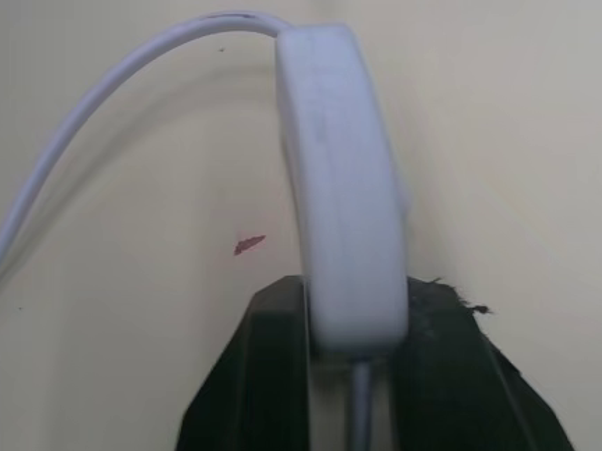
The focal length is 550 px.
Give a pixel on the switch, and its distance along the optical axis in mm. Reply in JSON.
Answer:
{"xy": [342, 187], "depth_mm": 77}

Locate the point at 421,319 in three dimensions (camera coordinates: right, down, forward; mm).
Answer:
(16, 13, 75)

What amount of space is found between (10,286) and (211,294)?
0.05 metres

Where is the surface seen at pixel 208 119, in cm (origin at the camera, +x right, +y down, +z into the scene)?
(-2.1, -2.4, 12.5)

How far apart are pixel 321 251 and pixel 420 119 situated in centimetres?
5.9

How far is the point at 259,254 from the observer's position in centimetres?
11.0

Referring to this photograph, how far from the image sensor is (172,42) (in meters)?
0.12

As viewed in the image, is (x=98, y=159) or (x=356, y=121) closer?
(x=356, y=121)

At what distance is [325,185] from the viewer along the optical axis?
7.7cm

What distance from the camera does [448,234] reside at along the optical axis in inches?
4.31

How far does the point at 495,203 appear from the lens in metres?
0.11

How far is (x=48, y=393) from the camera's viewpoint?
108mm

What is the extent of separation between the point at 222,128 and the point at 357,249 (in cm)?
6.1

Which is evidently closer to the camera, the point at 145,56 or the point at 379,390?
the point at 379,390

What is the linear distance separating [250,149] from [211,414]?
0.219 feet

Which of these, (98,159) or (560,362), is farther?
(98,159)

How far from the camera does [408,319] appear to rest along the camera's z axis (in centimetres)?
7.5

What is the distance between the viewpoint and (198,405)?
0.07m
